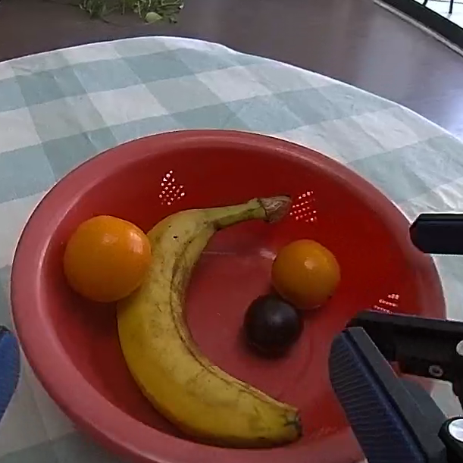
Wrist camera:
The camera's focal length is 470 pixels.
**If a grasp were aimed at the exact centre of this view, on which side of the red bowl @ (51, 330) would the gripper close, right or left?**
Right

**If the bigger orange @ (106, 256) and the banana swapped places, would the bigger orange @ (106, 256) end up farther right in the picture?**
Yes

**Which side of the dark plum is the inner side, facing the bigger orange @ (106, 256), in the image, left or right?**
Left

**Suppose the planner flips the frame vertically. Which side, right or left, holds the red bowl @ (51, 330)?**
Left

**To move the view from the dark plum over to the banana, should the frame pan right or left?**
Left

